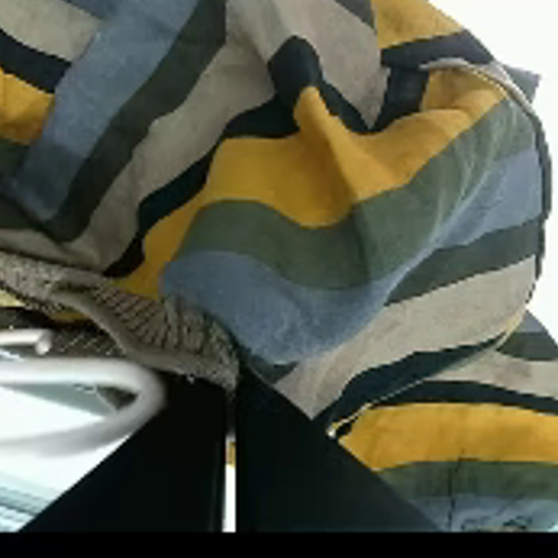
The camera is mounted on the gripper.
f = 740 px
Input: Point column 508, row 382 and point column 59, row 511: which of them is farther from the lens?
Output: point column 508, row 382
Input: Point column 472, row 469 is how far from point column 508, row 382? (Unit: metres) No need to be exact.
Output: 0.05m
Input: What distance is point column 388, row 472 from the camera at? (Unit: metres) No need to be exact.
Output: 0.38m
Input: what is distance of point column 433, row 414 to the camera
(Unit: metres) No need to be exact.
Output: 0.37m
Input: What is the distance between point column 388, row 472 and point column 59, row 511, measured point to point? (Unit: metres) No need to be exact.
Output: 0.27m
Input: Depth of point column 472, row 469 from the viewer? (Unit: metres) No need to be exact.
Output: 0.38m
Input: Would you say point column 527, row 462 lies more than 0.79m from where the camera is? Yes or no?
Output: no
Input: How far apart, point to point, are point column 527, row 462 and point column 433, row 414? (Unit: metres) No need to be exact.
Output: 0.05m
